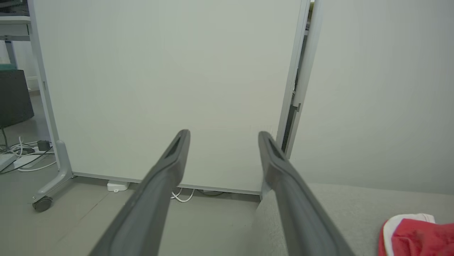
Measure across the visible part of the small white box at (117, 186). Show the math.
True size ≈ 10.0 cm
Endpoints: (107, 185), (127, 188)
Apparent size = √((127 - 107)² + (188 - 185)²) = 20 px
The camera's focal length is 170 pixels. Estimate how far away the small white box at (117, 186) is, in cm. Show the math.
Depth = focal length · true size / apparent size = 170 · 10.0 / 20 = 85.0 cm
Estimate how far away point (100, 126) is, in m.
0.742
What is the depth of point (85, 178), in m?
0.915
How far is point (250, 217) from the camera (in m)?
0.760
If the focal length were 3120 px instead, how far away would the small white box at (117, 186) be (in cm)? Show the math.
Depth = focal length · true size / apparent size = 3120 · 10.0 / 20 = 1560.0 cm
